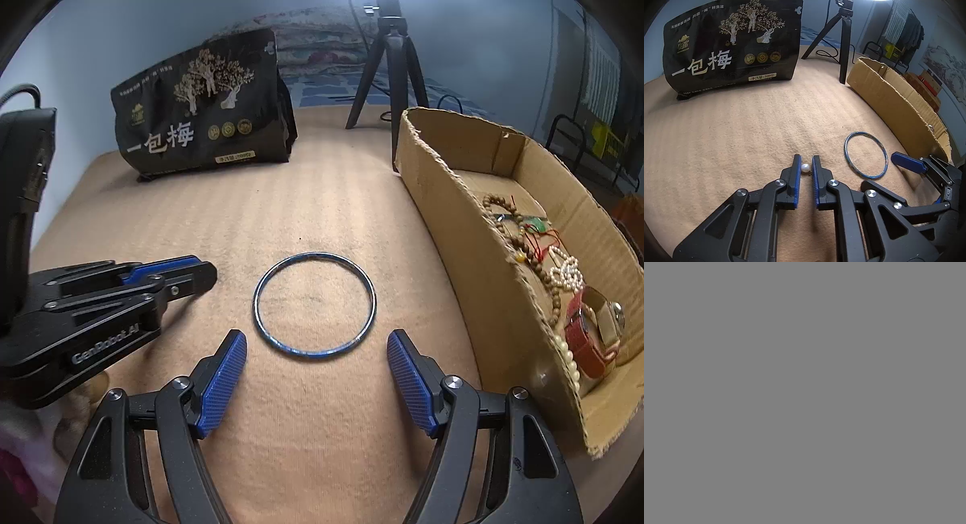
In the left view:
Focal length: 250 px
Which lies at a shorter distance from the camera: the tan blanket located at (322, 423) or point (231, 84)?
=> The tan blanket located at (322, 423)
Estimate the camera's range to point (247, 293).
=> 5.7 inches
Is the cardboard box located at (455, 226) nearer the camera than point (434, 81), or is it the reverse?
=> The cardboard box located at (455, 226)
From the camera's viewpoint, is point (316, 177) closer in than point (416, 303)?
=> No
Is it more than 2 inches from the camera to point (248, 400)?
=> Yes
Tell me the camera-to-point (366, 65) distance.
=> 8.7 inches
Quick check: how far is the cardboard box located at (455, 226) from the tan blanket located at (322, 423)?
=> 4.6 inches
